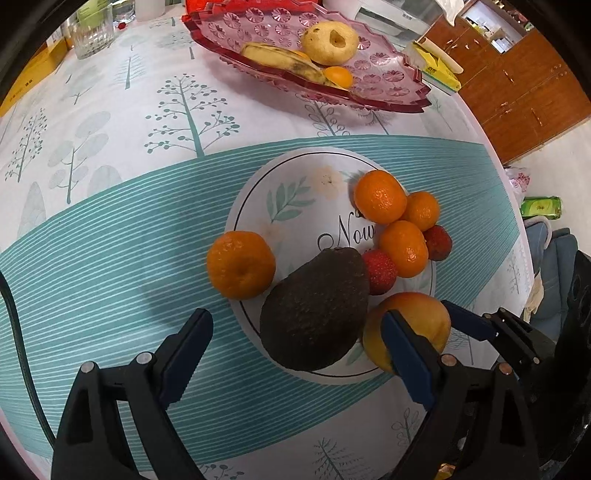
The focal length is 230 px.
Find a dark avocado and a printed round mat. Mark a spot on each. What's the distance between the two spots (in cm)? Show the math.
Dark avocado: at (316, 312), depth ≈ 10.8 cm
Printed round mat: at (295, 206), depth ≈ 17.3 cm
Gap in the image plane ≈ 6.5 cm
Depth gap = 17.3 − 10.8 = 6.5 cm
Total distance = √(gap in the image plane² + depth gap²) = √(6.5² + 6.5²) = 9.2 cm
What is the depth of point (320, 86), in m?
0.12
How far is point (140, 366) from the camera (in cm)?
6.2
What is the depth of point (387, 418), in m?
0.16
